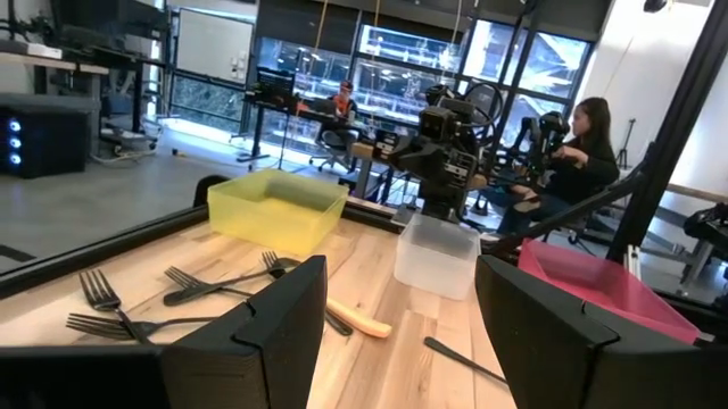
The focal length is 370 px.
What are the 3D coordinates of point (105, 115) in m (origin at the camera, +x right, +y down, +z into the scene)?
(-2.710, -0.959, 3.763)

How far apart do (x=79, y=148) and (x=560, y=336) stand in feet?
12.046

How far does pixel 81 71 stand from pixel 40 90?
514mm

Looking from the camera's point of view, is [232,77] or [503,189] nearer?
[503,189]

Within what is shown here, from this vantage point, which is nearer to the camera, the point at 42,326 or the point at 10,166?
the point at 42,326

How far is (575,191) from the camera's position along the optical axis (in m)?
2.307

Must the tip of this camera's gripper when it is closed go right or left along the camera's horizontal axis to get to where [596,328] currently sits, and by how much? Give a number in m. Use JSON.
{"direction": "right", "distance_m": 0.030}

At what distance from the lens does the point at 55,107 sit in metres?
2.686

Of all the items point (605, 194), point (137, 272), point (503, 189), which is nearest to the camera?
point (137, 272)

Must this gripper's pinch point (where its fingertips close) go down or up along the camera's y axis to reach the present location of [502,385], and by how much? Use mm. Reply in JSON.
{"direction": "down", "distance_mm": 167}

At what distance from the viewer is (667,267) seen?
335.4cm

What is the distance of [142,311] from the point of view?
1.202 feet

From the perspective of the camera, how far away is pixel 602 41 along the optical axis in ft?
13.431

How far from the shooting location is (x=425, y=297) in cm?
53.2

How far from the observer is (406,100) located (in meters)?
4.669

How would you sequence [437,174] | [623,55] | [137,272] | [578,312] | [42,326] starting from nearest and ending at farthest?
[578,312] → [42,326] → [137,272] → [437,174] → [623,55]

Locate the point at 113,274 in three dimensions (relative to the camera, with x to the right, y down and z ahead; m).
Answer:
(-0.289, 0.075, 0.414)

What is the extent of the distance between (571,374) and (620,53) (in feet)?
16.855

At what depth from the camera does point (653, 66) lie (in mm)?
3914

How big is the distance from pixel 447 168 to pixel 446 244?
0.178 meters

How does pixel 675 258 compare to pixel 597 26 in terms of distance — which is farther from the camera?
pixel 597 26

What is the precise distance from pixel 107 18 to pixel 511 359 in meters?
4.344

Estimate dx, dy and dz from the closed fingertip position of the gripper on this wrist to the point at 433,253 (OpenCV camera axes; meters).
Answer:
(0.086, 0.047, 0.424)

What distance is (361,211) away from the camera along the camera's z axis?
0.825m

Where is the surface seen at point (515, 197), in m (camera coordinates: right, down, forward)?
(0.934, -0.069, 2.321)

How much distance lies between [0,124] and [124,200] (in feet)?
3.061

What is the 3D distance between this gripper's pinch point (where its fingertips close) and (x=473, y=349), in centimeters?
37.5
